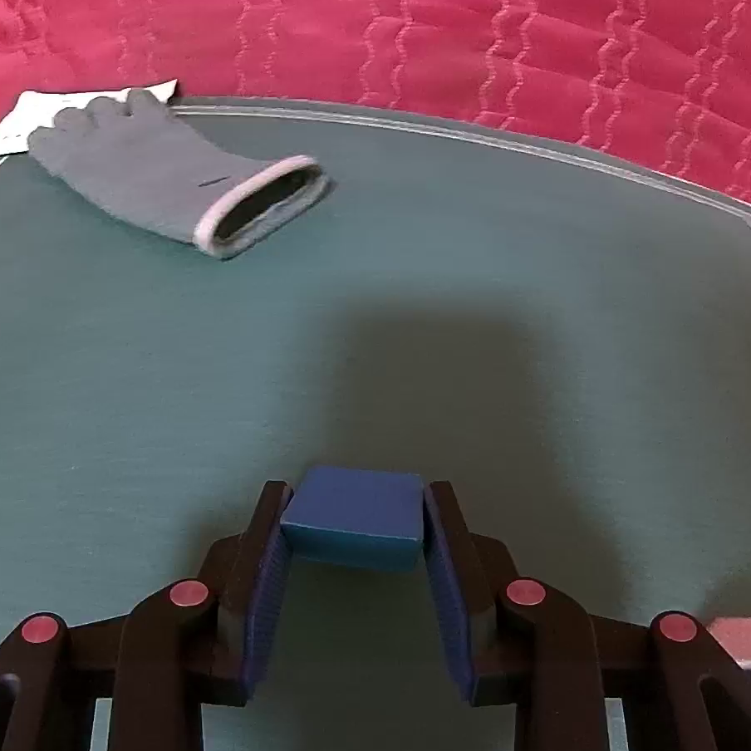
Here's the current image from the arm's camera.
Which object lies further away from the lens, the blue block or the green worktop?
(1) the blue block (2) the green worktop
(2) the green worktop
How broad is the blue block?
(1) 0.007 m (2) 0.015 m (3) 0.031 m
(3) 0.031 m
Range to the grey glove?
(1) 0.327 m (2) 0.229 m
(2) 0.229 m
